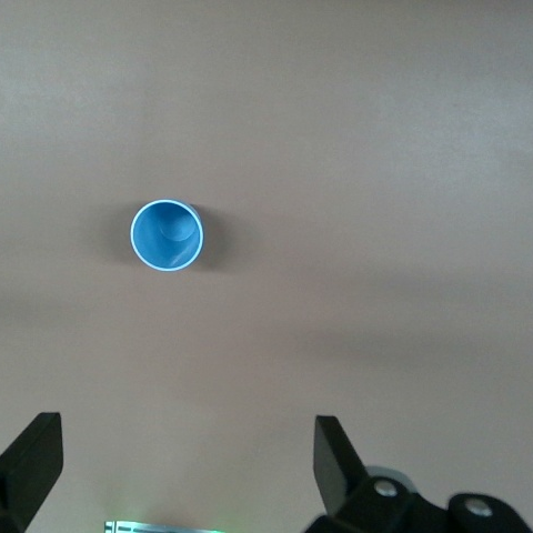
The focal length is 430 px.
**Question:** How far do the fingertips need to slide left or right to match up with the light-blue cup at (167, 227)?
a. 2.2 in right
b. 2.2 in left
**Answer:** b

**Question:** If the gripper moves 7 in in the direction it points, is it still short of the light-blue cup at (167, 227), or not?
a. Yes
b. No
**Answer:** a

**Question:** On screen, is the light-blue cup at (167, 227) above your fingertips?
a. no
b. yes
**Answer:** b

